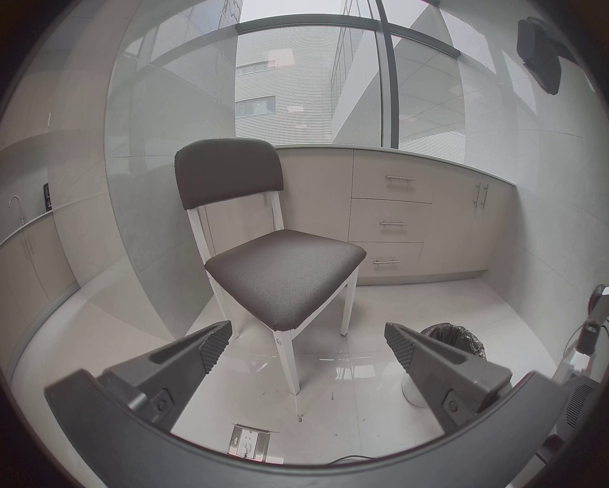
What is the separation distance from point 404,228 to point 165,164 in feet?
3.818

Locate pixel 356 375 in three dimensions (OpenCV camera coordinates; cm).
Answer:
(20.0, 50.7, 50.3)

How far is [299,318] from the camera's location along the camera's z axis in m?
0.274

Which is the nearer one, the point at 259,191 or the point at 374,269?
the point at 259,191

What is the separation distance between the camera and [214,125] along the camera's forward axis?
0.805 m

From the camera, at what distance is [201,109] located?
653 mm

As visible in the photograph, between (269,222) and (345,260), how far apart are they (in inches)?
19.60

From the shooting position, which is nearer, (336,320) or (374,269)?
(336,320)

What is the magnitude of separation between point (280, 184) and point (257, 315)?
0.512 meters

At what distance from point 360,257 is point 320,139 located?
0.986 m

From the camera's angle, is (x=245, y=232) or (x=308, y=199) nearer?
(x=308, y=199)

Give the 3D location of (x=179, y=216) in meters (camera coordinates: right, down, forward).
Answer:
(-0.574, -0.123, 0.641)

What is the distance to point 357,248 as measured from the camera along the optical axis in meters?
0.493

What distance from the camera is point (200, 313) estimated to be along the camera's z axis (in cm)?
77.6

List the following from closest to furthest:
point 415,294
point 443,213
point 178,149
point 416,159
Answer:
point 178,149 < point 416,159 < point 443,213 < point 415,294

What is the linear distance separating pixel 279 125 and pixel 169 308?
4.238ft

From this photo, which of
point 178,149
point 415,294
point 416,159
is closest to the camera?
point 178,149

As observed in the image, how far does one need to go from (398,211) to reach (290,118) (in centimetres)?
96.2

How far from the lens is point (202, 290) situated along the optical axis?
82.1cm

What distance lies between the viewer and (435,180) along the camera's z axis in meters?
0.658

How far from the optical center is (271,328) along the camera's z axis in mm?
266

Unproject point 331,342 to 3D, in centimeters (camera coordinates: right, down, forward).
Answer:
(12.3, 44.0, 65.3)

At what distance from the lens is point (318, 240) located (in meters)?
0.554
